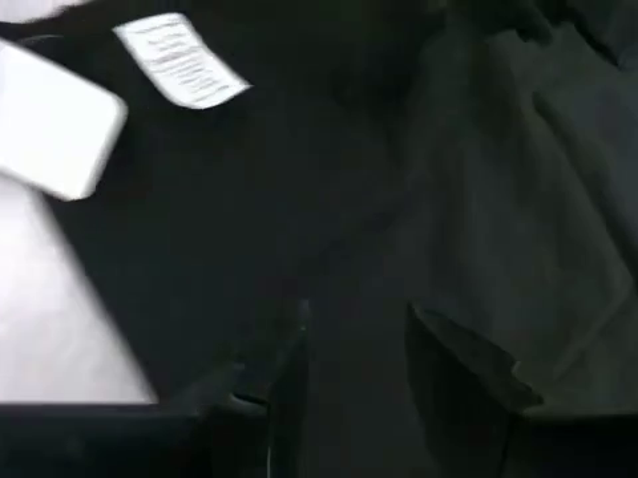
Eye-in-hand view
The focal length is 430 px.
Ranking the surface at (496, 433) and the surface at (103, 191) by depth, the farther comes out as the surface at (103, 191).
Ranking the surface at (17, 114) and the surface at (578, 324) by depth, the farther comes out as the surface at (578, 324).
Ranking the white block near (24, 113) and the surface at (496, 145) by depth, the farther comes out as the surface at (496, 145).
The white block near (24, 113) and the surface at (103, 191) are 1.4 in apart.
